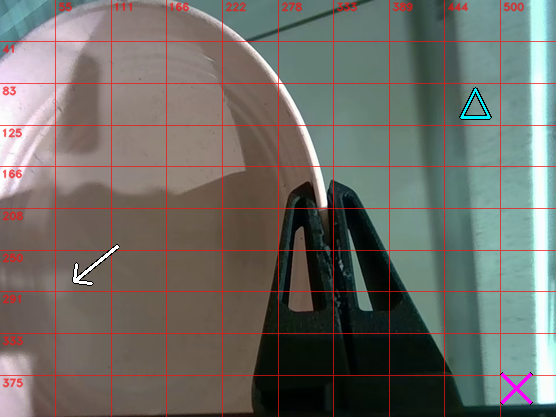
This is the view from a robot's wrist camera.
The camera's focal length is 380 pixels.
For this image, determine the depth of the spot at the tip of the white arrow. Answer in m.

approx. 0.202 meters

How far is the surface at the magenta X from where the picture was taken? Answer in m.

approx. 0.279 meters

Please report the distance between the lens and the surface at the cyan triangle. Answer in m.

approx. 0.227 meters

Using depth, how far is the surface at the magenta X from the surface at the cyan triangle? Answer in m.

approx. 0.222 meters

